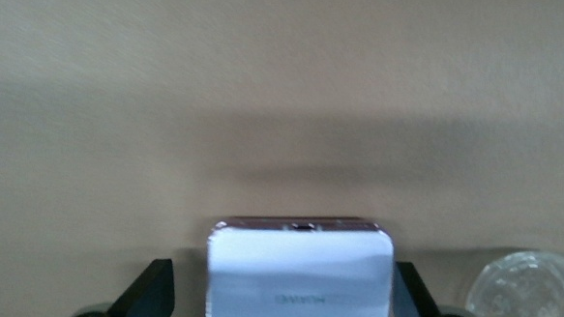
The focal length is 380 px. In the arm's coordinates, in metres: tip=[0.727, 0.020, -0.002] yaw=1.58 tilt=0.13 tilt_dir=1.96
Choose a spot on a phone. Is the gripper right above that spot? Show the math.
Phone: pixel (300, 294)
Spot straight below the gripper: (287, 271)
Offset right in the picture ≈ 0.005 m
Offset up in the picture ≈ -0.003 m
Picture right, in the arm's axes = (cos(yaw), sin(yaw)) = (cos(1.58), sin(1.58)) = (-0.009, 1.000)
Picture up, in the arm's axes = (-sin(yaw), cos(yaw)) = (-1.000, -0.009)
Move = offset right · picture right + offset up · picture up = 0.005 · (-0.009, 1.000) + (-0.003) · (-1.000, -0.009) = (0.003, 0.005) m
Goal = tip + move = (0.727, 0.020) + (0.003, 0.005) = (0.730, 0.025) m
Distance to move = √(0.003² + 0.005²) = 0.006 m
Lined up (within 0.02 m)? 0.006 < 0.02, so yes
